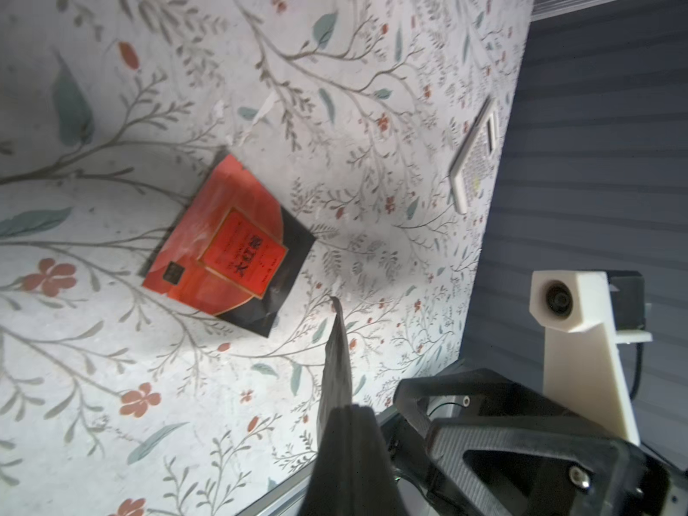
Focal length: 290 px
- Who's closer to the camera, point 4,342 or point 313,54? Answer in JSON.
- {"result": "point 4,342"}
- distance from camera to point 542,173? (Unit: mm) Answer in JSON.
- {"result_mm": 579}
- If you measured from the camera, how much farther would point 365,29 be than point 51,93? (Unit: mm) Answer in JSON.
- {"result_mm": 118}
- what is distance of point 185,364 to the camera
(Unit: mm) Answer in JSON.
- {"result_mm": 171}
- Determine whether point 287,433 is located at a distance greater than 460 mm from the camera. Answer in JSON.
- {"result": false}
